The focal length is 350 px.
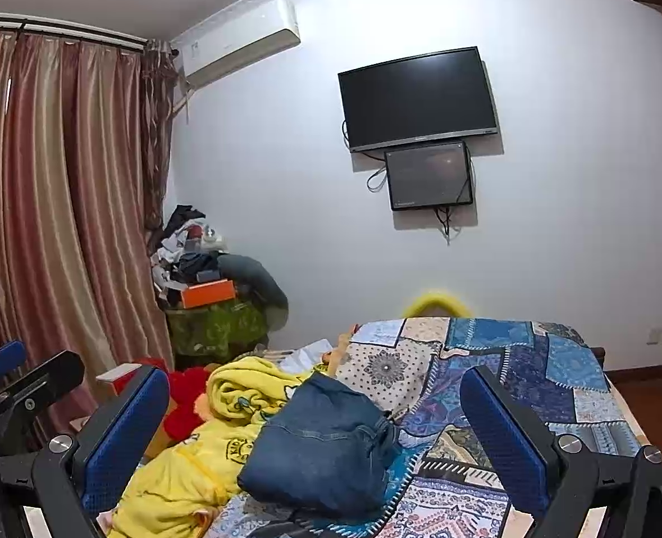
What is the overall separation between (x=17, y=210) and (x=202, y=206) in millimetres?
1215

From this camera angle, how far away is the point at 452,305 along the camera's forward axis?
1642 mm

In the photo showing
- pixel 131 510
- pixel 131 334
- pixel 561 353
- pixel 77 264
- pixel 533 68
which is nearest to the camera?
pixel 131 510

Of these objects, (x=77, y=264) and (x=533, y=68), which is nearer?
(x=533, y=68)

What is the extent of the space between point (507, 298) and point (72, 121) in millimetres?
2560

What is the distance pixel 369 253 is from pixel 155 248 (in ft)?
4.446

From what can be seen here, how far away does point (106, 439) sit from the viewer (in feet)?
0.243

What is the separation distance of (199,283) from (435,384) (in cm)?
129.0

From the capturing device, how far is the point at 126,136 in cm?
181.9

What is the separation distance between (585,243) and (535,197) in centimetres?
33.6

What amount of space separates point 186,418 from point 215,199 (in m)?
1.664

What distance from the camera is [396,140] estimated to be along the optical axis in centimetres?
154.8

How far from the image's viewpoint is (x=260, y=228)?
2.012 metres

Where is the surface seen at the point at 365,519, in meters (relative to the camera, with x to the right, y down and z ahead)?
(0.057, 0.364, 0.410)

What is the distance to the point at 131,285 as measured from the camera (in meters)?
1.731

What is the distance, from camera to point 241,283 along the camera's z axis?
180.7 cm

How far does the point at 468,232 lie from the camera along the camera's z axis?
156.2 centimetres

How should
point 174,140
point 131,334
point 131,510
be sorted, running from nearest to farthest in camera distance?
point 131,510
point 131,334
point 174,140

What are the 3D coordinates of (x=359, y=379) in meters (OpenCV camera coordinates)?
(0.070, 0.269, 0.817)

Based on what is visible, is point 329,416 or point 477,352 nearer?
point 329,416

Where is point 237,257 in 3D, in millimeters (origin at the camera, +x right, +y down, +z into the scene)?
(-503, -63, 1818)

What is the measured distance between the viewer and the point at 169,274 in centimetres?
191.2
